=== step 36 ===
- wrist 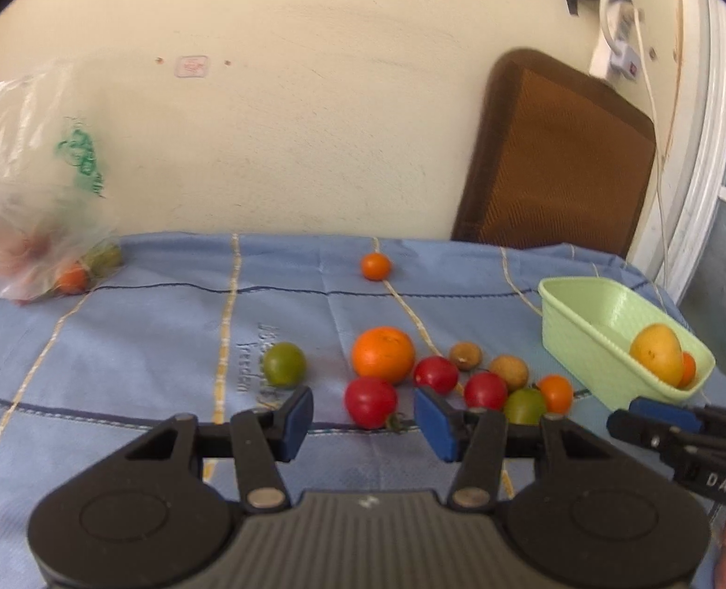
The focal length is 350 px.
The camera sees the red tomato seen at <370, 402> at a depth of 0.180 m.
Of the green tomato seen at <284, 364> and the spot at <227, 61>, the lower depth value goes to the green tomato seen at <284, 364>.
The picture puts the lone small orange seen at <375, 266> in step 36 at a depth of 0.369 m.
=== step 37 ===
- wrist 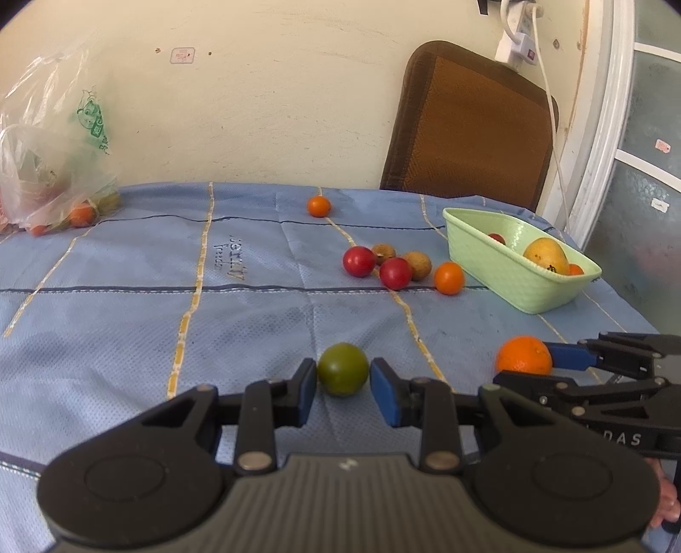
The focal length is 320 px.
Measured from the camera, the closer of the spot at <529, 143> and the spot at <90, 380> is the spot at <90, 380>.
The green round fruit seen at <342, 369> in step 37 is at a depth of 0.146 m.
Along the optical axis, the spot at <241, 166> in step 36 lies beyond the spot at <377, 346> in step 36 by 0.131 m.
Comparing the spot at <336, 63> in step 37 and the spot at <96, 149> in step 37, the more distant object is the spot at <336, 63> in step 37.
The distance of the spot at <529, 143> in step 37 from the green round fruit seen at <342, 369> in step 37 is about 0.604 m.
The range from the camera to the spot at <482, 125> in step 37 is 0.455 m.
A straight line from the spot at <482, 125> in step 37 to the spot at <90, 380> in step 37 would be 0.599 m long.
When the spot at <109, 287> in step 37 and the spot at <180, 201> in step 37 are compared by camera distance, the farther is the spot at <180, 201> in step 37.
